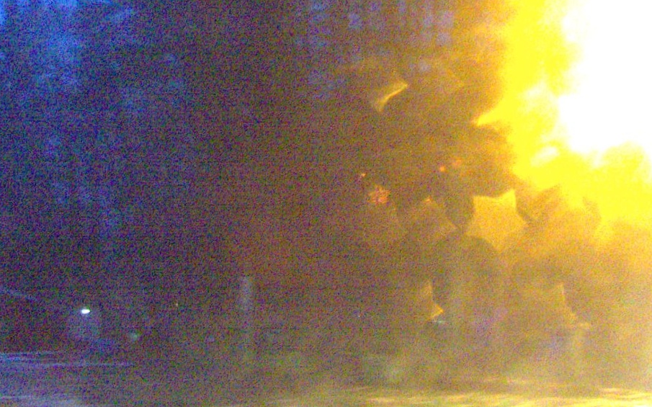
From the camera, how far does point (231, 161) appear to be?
15.6 meters

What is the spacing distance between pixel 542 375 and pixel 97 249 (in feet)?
119

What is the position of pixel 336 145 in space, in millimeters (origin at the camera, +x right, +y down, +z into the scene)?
(120, -914, 12182)

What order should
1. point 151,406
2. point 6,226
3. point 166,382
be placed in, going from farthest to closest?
point 6,226 → point 166,382 → point 151,406

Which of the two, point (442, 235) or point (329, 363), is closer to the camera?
point (442, 235)

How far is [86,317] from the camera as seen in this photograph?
129 ft

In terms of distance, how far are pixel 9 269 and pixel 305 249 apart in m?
23.7

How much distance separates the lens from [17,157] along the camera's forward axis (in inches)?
1701

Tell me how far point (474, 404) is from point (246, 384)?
4988 millimetres

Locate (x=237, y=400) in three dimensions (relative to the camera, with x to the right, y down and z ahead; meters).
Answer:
(-1.25, 2.70, 9.90)

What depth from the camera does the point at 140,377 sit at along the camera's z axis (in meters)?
14.5

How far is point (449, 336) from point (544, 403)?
5586 mm

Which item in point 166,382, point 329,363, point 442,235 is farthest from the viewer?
point 329,363

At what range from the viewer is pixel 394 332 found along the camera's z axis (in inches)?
941

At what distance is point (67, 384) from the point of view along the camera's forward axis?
1298 centimetres

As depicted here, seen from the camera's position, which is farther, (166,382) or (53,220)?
(53,220)

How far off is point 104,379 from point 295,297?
52.8 feet

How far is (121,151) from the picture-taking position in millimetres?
25423

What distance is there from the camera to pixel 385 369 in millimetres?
14888

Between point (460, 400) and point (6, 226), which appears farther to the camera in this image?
point (6, 226)

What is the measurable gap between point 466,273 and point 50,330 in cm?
2914

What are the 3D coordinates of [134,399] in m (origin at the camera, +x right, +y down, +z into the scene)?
(-3.10, 3.05, 11.02)

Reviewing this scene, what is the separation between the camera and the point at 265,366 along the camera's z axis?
737 inches
